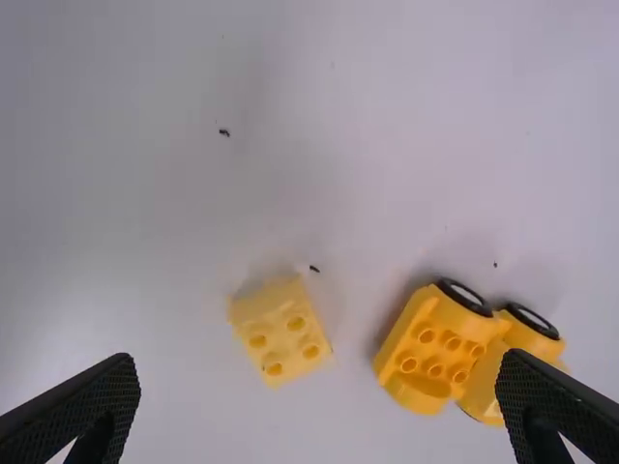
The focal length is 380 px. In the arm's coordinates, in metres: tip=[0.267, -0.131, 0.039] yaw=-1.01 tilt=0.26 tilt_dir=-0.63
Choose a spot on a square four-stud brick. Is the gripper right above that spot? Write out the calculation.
Square four-stud brick: pixel (282, 332)
Going straight down, the gripper lands at: (278, 258)
Offset right in the image ≈ -0.002 m
Offset up in the image ≈ -0.021 m
Image right, in the arm's axes = (cos(yaw), sin(yaw)) = (cos(-1.01), sin(-1.01)) = (0.532, -0.847)
Image up, in the arm's axes = (-sin(yaw), cos(yaw)) = (0.847, 0.532)
Move = offset right × image right + offset up × image up = -0.002 × (0.532, -0.847) + (-0.021) × (0.847, 0.532) = (-0.019, -0.009) m
New position = tip + move = (0.267, -0.131) + (-0.019, -0.009) = (0.248, -0.140) m
Length of the move = √((-0.019)² + (-0.009)²) = 0.021 m
Lined up (within 0.02 m)? 0.021 ≥ 0.02, so no
